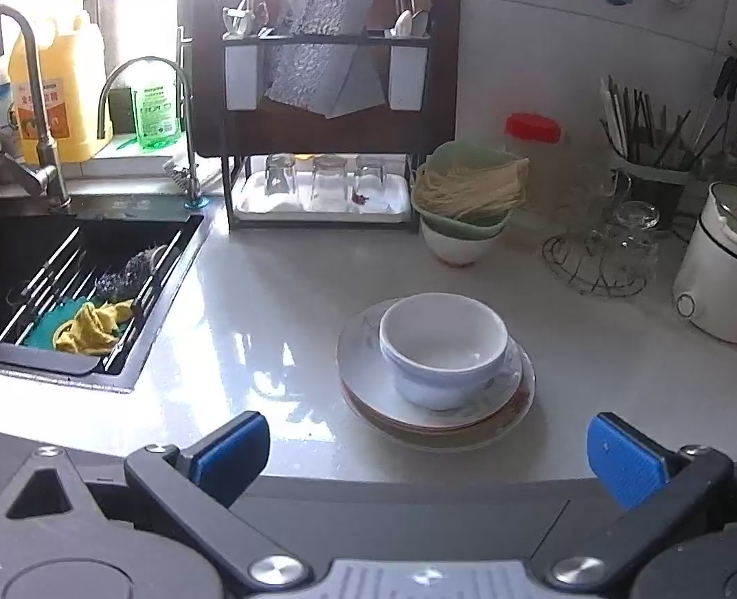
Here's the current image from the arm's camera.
- Give me the range from the camera to the surface at (152, 409). [centimeters]
= 50.3
- Estimate depth: the surface at (527, 63). [centimeters]
= 76.3
- Given the surface at (626, 208) and the surface at (496, 434), return the one farther from the camera.
= surface at (626, 208)
- Give the depth of the surface at (727, 23) relative to the camera. [centimeters]
= 67.3
- What's the camera depth reading for the surface at (189, 526) (centimeters)?
= 7.1
- Depth reading at the surface at (347, 257) (centimeters)?
= 73.2
- Estimate the distance that separates the surface at (347, 257) and the surface at (152, 409). [centimeters]
= 34.6
